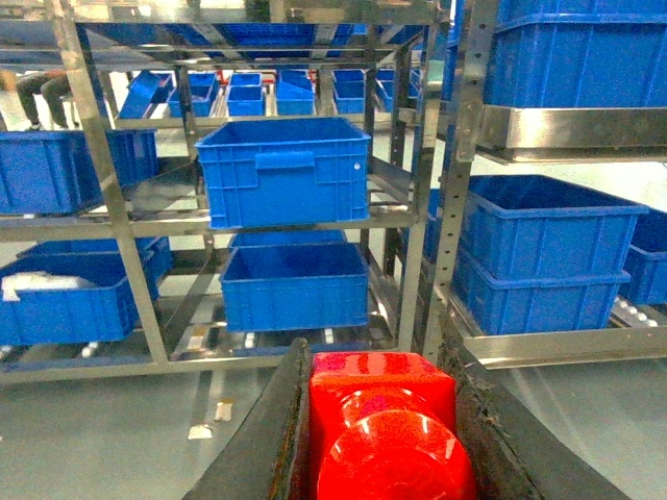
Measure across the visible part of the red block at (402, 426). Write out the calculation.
Actual size ≈ 2.8 cm
Opposite edges: (311, 426), (454, 426)
Size in pixels = 454 - 311 = 143 px
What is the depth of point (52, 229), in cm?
89.3
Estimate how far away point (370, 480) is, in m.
0.065
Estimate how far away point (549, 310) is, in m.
1.042
